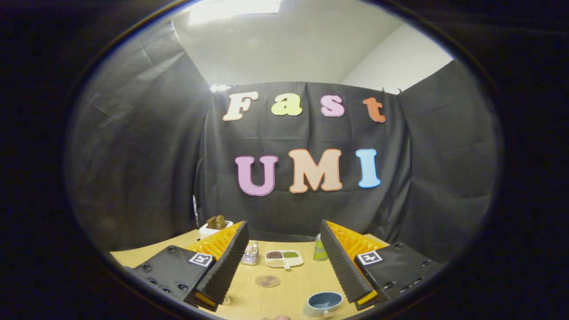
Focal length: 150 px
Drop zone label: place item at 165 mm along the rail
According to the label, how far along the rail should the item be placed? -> 165 mm
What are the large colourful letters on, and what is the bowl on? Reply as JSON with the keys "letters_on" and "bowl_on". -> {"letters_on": "black cloth", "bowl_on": "table"}
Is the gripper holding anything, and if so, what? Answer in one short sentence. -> No, the gripper is open and holding nothing.
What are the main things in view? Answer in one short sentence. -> A wooden table with a blue bowl, a divided dish, a green container and other small items, with colourful letters on a black cloth behind.
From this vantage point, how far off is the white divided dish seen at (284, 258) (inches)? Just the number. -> 20.2
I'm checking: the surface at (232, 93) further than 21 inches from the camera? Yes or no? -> Yes.
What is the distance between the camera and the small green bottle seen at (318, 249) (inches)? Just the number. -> 19.0
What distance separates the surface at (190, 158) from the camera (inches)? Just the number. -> 32.7
